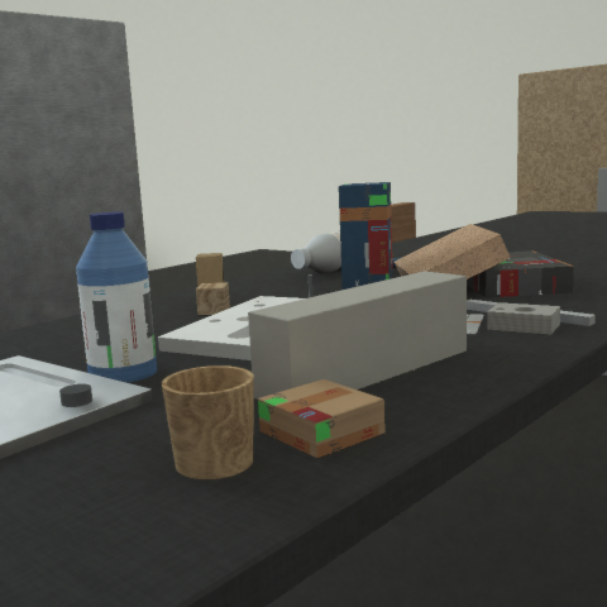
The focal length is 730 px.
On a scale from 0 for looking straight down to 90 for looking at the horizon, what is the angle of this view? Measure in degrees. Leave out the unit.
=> 78
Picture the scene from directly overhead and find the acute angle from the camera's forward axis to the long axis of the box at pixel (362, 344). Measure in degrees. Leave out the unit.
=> 49
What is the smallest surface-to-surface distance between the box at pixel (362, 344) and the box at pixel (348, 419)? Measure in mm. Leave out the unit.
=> 14
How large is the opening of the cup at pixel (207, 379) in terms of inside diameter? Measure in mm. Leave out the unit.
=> 52
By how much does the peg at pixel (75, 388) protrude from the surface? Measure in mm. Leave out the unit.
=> 11
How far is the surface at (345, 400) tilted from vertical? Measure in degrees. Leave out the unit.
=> 90
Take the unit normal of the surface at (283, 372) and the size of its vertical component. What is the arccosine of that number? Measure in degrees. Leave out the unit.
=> 90
